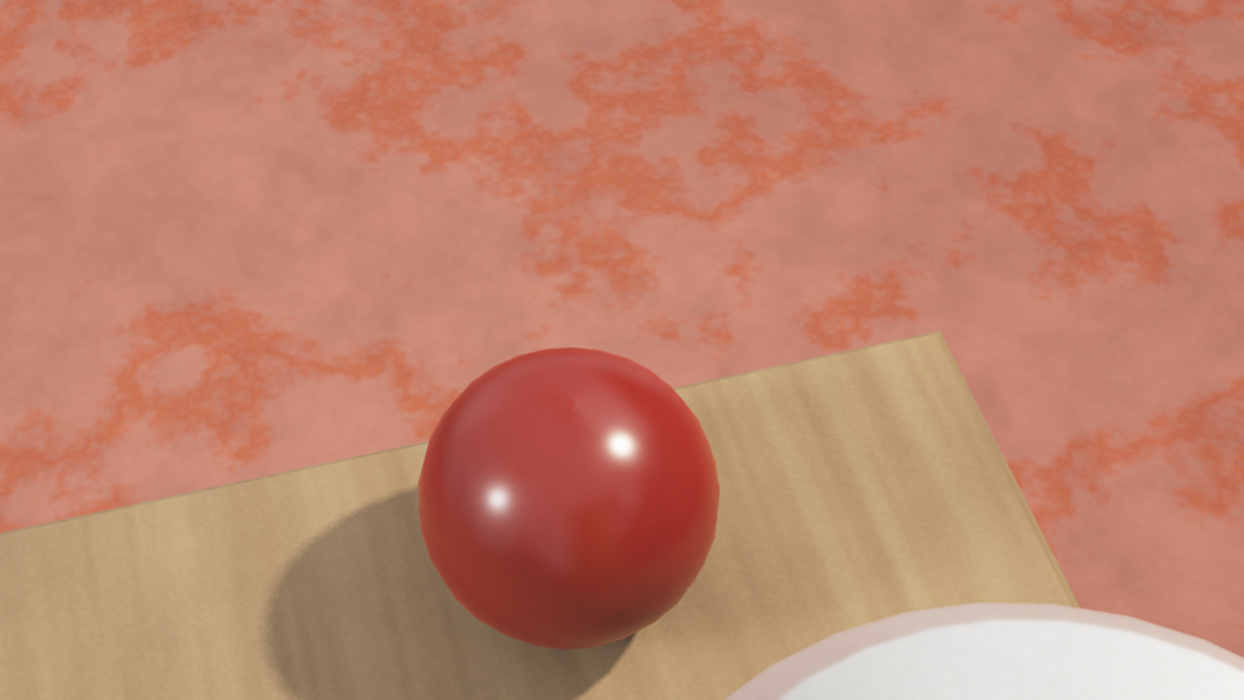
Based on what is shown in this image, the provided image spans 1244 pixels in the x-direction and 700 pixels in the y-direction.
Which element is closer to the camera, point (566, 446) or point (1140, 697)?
point (1140, 697)

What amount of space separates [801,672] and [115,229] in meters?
1.325

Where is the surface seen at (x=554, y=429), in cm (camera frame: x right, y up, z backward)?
(-0.9, -1.1, -25.0)

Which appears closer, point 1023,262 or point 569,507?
point 569,507

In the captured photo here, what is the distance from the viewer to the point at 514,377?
258 millimetres

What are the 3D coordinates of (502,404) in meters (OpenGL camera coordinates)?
(-0.016, -0.007, -0.254)

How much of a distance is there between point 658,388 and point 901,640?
0.125 meters

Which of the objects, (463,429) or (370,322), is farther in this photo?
(370,322)

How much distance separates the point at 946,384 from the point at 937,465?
1.7cm

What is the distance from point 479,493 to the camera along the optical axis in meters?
0.250

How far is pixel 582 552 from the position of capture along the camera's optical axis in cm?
24.8

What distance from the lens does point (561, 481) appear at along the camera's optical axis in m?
0.247

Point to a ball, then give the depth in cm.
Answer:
(569,497), 24.7 cm

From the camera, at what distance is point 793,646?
0.277 m

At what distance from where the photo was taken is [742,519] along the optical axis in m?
0.292

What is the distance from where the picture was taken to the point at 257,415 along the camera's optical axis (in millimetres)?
1288

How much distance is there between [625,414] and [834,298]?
111.7 cm

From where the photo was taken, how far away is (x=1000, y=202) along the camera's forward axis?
1.421 meters
